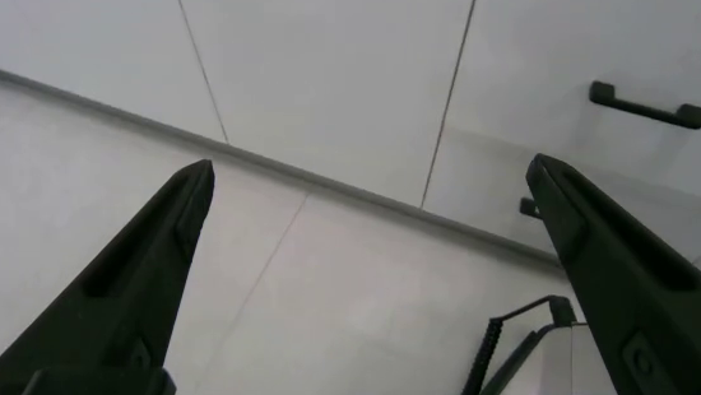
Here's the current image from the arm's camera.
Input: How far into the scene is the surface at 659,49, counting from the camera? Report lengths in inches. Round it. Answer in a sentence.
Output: The surface at 659,49 is at a depth of 15 in.
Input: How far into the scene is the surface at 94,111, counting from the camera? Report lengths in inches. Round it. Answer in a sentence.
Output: The surface at 94,111 is at a depth of 37 in.
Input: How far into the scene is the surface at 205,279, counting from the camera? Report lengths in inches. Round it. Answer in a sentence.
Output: The surface at 205,279 is at a depth of 28 in.
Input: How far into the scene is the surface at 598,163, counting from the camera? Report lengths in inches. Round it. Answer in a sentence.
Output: The surface at 598,163 is at a depth of 20 in.
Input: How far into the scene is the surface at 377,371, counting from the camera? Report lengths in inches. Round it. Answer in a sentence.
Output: The surface at 377,371 is at a depth of 25 in.
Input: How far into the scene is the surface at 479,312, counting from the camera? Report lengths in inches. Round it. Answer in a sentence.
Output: The surface at 479,312 is at a depth of 27 in.
